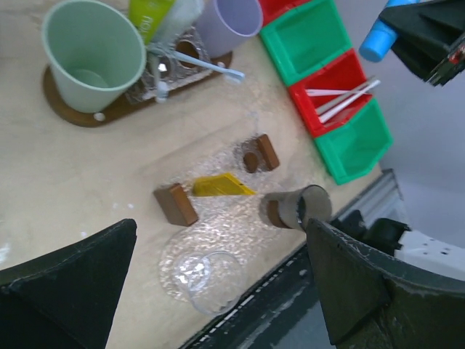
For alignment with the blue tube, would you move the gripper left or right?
That's right.
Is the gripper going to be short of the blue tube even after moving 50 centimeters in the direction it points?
no
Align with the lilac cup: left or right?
Hmm, right.
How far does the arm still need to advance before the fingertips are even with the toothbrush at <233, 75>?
About 24.8 centimeters, forward only.
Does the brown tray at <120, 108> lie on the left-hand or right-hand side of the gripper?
The answer is left.
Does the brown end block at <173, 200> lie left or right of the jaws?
Should be left.
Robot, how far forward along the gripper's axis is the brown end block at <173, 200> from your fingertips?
The brown end block at <173, 200>: 15.0 centimeters.
